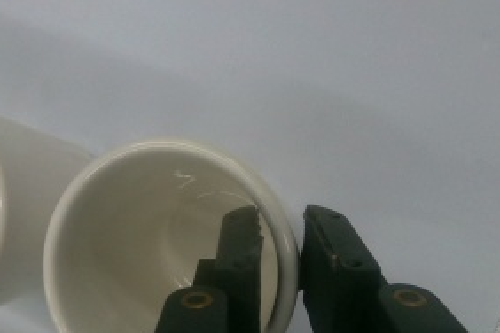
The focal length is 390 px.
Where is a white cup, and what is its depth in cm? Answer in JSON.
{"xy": [142, 206], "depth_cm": 12.6}
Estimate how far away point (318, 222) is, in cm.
9.3
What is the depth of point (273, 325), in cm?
8.7
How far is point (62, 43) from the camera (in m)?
0.169
